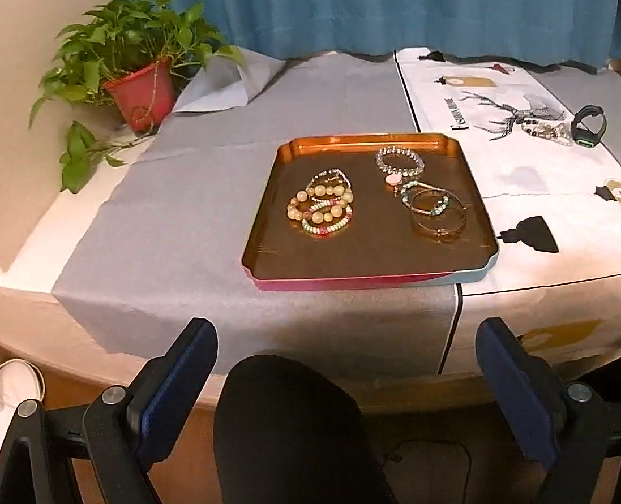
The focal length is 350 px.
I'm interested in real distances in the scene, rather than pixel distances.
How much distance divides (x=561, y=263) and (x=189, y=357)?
346mm

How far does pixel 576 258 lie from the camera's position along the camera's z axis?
0.285 metres

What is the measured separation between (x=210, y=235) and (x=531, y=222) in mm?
373

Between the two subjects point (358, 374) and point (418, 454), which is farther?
point (418, 454)

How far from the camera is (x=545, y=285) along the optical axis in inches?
10.91

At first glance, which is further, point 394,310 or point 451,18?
point 451,18

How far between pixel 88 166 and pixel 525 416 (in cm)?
75.3

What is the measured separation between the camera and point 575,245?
0.296 meters

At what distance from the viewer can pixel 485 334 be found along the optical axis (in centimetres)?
10.1

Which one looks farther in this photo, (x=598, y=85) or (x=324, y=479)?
(x=598, y=85)

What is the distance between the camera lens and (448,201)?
0.373 meters

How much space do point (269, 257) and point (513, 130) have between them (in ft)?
1.385

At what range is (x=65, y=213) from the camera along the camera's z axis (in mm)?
525

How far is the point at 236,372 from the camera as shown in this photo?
0.306 m

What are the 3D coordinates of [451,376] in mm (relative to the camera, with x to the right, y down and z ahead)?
(181, 168, 412)

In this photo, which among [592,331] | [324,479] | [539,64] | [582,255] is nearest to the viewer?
[324,479]

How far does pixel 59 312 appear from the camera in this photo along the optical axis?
0.434 meters

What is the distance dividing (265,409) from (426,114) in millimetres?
499

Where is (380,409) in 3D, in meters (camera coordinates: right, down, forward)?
(0.133, 0.320, 0.644)

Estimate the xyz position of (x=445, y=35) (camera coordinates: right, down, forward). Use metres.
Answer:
(0.302, -0.496, 0.647)

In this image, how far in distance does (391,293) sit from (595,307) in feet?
0.776

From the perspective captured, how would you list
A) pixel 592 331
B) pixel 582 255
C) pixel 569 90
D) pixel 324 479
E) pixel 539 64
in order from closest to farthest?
pixel 324 479 → pixel 582 255 → pixel 592 331 → pixel 569 90 → pixel 539 64

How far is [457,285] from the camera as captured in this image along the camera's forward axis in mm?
299
